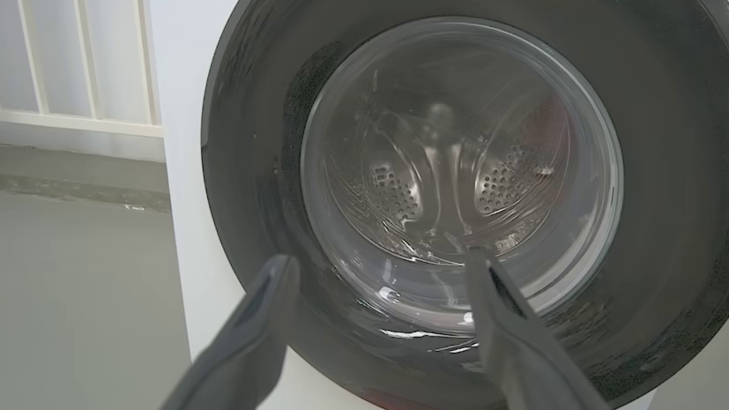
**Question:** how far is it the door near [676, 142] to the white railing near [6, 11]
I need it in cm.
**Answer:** 163.9

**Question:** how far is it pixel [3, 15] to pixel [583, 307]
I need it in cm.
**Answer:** 162.9

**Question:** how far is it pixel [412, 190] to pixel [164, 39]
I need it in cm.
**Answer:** 28.4

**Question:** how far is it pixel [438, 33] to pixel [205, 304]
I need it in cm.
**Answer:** 39.8

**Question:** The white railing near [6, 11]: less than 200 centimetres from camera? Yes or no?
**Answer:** Yes

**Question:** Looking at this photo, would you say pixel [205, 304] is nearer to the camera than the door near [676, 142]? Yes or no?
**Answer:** No

